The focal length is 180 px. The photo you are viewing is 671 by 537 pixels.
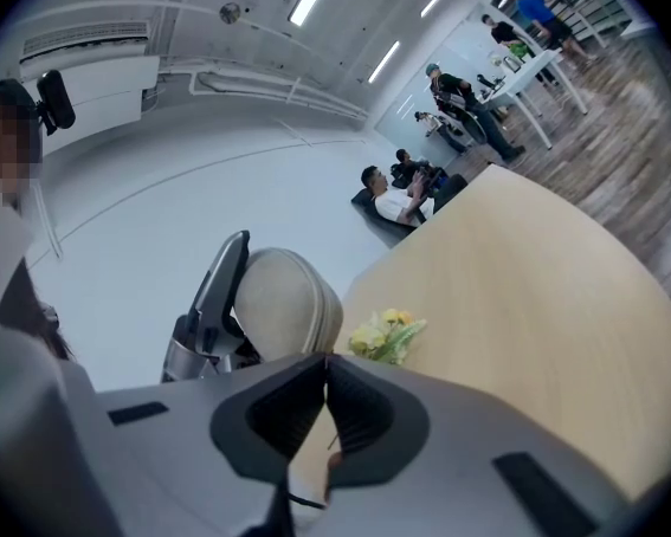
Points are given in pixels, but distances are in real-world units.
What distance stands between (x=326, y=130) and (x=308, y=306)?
3.504 meters

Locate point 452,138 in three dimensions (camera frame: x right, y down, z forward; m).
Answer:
(2.902, -3.148, 3.366)

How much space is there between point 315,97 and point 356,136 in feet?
5.266

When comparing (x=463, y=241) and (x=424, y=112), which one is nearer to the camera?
(x=463, y=241)

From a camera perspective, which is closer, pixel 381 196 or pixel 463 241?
pixel 463 241

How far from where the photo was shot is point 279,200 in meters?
1.249

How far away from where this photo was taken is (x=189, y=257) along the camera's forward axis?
73.4cm

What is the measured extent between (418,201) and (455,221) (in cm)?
99.0

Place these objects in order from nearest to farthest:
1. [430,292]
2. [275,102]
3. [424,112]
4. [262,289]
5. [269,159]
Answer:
[262,289] < [430,292] < [269,159] < [275,102] < [424,112]

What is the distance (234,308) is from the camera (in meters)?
0.140

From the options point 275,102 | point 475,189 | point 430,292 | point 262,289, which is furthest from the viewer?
point 275,102

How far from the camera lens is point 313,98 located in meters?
2.040

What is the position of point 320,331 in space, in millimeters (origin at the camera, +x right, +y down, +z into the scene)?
(-10, 40, 110)

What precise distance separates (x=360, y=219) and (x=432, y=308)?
1.407m

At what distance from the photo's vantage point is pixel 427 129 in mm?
3513

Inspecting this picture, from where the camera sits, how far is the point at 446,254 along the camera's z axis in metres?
0.470

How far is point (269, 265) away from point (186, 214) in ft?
3.546

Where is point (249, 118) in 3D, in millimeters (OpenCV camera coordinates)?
(-1052, -1847, 1671)

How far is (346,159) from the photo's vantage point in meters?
2.338

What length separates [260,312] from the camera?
0.125 meters

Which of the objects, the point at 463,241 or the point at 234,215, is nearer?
the point at 463,241

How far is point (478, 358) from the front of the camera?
0.694 ft

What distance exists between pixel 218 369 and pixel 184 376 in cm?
3.3
